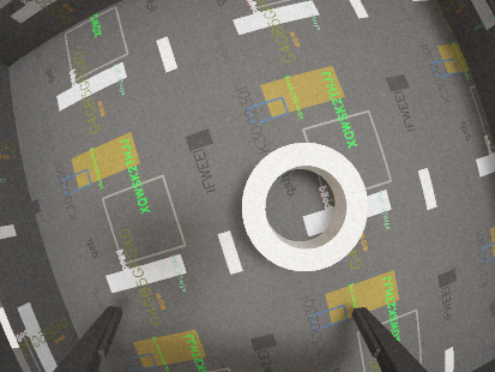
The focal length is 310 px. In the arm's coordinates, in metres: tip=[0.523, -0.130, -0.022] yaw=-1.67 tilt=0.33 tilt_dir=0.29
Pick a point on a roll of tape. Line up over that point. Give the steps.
Roll of tape: pixel (342, 220)
Spot straight below the gripper: (242, 303)
Gap right in the picture ≈ 0.039 m
Gap up in the picture ≈ 0.041 m
Picture right, in the arm's axes = (cos(yaw), sin(yaw)) = (cos(-1.67), sin(-1.67)) = (-0.099, -0.995)
Picture up, in the arm's axes = (-sin(yaw), cos(yaw)) = (0.995, -0.099)
Move = gap right * picture right + gap up * picture up = 0.039 * (-0.099, -0.995) + 0.041 * (0.995, -0.099) = (0.037, -0.043) m
Goal = tip + move = (0.523, -0.130) + (0.037, -0.043) = (0.560, -0.173) m
Length of the move = sqrt(0.037^2 + (-0.043)^2) = 0.057 m
Already lined up (within 0.02 m)? 0.057 >= 0.02, so no
